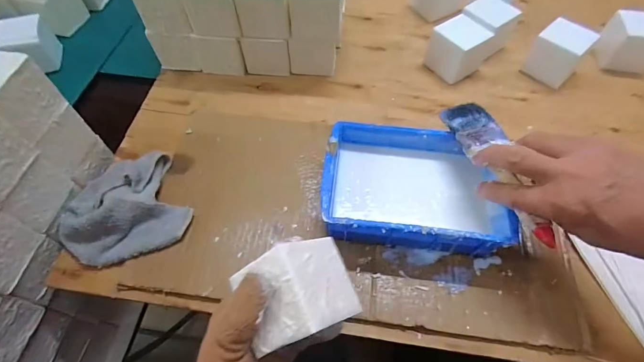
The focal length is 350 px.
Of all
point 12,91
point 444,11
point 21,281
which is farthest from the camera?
point 444,11

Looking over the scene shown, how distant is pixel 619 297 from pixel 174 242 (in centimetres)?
49.4

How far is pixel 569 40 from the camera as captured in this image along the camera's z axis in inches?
20.11

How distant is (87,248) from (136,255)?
0.056 metres

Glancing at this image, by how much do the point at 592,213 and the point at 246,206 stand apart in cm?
34.8

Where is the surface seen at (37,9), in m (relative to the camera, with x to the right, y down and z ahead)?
(-0.474, -0.286, 0.587)

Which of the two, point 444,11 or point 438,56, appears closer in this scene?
point 438,56

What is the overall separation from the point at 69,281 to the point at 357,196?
1.135 feet

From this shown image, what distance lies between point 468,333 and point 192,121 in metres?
0.445

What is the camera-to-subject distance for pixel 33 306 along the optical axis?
41.0 centimetres

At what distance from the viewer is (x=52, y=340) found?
0.454 m

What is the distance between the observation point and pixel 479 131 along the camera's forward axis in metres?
0.392

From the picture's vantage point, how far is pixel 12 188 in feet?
1.180

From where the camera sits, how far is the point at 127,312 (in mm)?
618

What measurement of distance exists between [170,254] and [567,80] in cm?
62.6

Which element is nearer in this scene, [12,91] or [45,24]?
[12,91]

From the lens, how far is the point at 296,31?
1.641 ft

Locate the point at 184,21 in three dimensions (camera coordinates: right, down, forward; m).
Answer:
(-0.192, -0.223, 0.492)

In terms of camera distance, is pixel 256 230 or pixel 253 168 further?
pixel 253 168

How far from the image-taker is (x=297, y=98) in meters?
0.536

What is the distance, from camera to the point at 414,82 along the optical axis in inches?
22.13

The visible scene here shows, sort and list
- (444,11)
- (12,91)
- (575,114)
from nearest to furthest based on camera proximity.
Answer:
(12,91)
(575,114)
(444,11)

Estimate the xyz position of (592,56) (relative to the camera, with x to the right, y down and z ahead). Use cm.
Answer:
(44.0, -20.3, 57.3)
